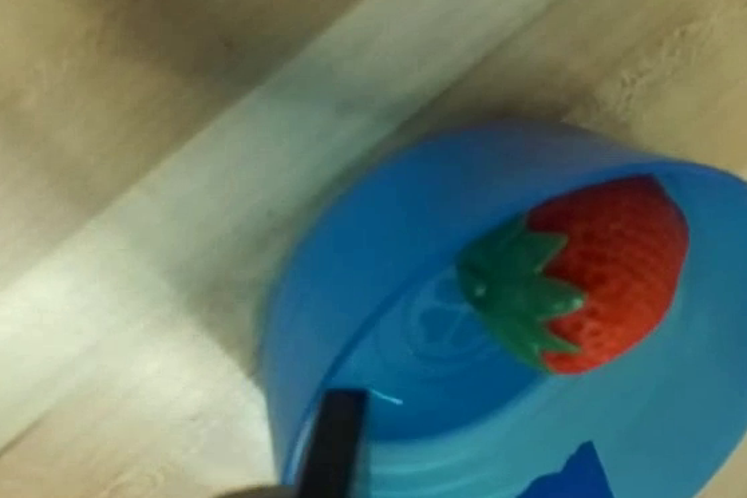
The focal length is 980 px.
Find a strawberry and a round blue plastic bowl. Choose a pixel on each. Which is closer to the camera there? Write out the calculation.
Strawberry: at (570, 275), depth ~ 18.6 cm
Round blue plastic bowl: at (529, 469), depth ~ 25.6 cm
Compare the depths: 18.6 < 25.6
Closer to the camera: strawberry
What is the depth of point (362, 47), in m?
0.185
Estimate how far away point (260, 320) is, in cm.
20.9
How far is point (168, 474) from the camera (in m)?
0.222
